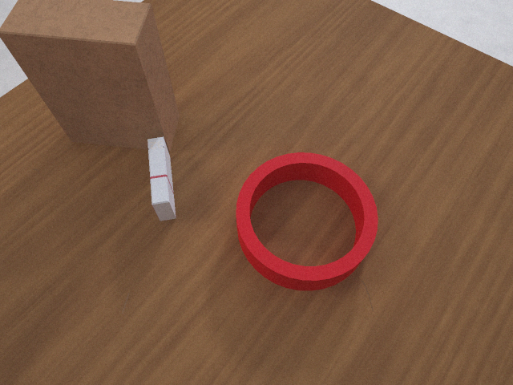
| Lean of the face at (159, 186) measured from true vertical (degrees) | 90 |
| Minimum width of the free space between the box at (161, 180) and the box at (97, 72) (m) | 0.004 |
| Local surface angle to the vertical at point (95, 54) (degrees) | 0 |
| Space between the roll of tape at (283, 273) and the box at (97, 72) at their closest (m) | 0.073 |
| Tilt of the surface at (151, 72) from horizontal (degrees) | 90 |
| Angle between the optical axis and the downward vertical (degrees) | 29 |
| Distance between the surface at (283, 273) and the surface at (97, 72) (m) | 0.168 |
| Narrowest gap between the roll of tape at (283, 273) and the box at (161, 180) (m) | 0.044 |
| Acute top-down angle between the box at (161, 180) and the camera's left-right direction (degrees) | 79 |
